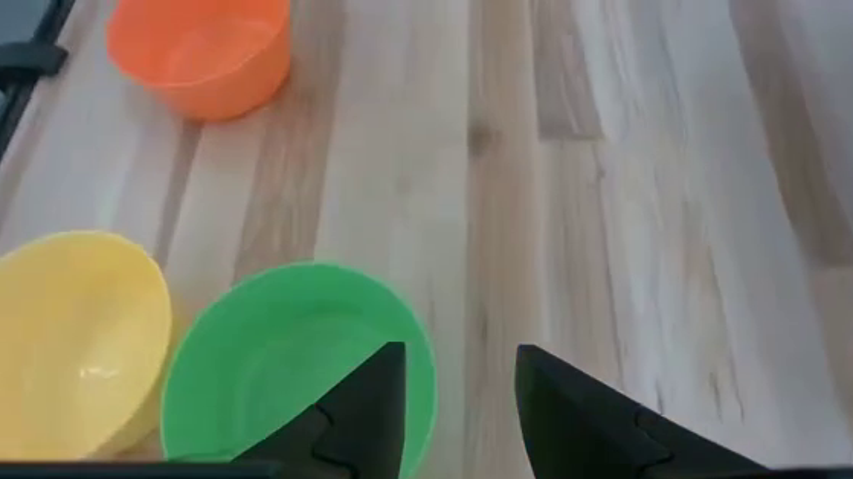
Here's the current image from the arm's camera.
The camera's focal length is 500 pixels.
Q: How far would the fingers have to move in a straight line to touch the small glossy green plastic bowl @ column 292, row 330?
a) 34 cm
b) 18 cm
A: b
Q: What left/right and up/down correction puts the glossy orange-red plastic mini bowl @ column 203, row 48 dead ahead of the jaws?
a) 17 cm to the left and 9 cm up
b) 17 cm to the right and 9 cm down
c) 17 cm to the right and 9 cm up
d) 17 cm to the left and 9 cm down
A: a
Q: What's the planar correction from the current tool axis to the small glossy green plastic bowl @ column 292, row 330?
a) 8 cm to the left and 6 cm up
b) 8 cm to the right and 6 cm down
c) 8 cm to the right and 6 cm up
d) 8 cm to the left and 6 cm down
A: d
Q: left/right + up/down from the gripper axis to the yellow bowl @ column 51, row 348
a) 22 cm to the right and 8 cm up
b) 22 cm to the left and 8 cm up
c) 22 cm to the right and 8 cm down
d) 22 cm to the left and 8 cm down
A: d
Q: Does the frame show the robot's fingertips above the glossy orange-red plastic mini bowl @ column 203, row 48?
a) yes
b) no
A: b
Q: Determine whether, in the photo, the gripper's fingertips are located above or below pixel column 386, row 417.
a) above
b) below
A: a
